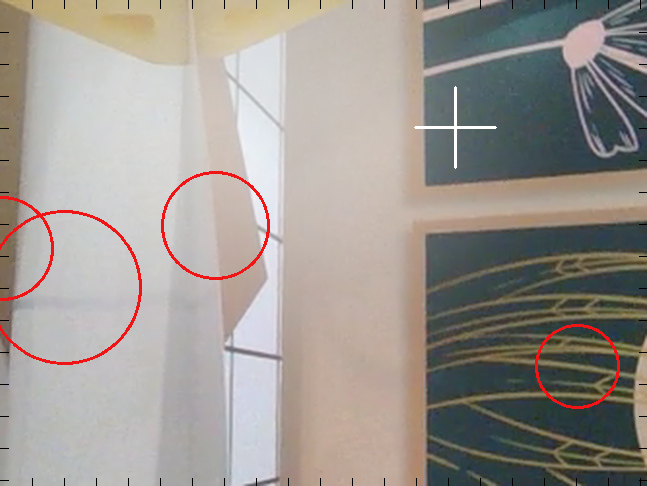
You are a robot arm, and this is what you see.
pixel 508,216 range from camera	69.0 cm
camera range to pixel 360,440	68.4 cm
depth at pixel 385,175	72.2 cm
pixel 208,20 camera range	7.9 cm
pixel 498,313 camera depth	67.6 cm
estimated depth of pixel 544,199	68.5 cm
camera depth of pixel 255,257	58.8 cm
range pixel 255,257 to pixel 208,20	51.2 cm
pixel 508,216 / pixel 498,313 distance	8.4 cm
